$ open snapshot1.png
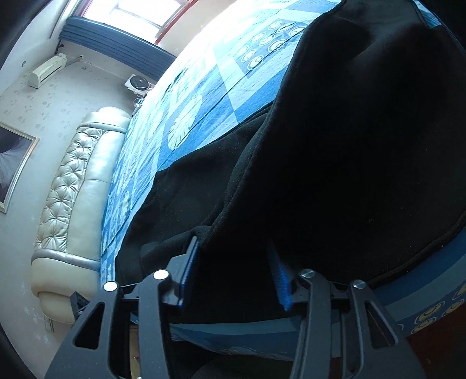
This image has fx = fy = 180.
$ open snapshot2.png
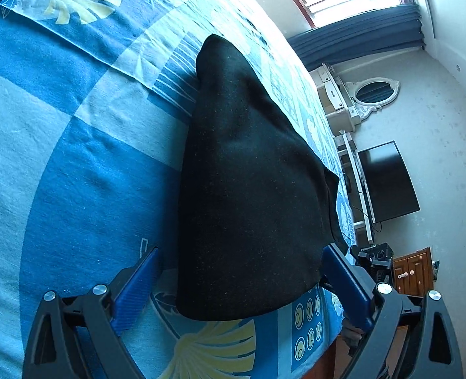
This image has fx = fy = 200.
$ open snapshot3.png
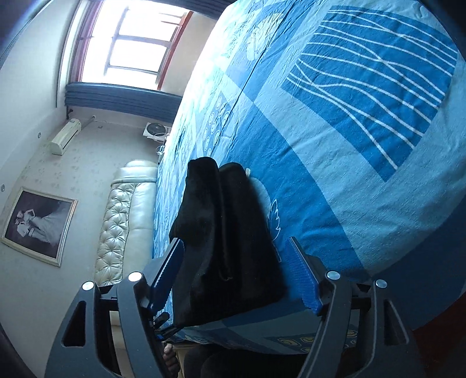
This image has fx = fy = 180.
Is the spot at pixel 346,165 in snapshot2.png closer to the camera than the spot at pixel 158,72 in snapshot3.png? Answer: yes
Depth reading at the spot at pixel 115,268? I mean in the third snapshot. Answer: 44.1 in
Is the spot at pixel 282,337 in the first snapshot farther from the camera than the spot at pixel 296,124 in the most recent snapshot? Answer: no
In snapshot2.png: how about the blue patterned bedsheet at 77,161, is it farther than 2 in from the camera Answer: yes
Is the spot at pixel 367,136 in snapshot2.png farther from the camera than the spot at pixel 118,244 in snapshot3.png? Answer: yes
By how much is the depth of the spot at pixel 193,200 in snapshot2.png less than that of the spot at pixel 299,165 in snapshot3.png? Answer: 0.9 in
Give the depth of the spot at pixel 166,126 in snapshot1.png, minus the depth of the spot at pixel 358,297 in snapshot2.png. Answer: 14.5 in
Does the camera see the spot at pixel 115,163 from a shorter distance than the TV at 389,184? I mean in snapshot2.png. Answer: yes
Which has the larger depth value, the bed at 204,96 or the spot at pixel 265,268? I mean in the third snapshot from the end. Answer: the bed at 204,96
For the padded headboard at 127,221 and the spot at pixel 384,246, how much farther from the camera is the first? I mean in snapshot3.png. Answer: 54.3 in
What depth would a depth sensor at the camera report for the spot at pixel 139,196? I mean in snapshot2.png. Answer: 4.4 in
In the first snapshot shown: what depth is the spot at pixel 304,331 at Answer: 1.7 in
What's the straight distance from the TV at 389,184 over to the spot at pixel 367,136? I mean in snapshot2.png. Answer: 33.5 in
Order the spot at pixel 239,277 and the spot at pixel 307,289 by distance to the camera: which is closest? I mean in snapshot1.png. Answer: the spot at pixel 307,289
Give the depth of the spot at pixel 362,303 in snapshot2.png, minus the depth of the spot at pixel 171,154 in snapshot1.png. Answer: -10.5 in
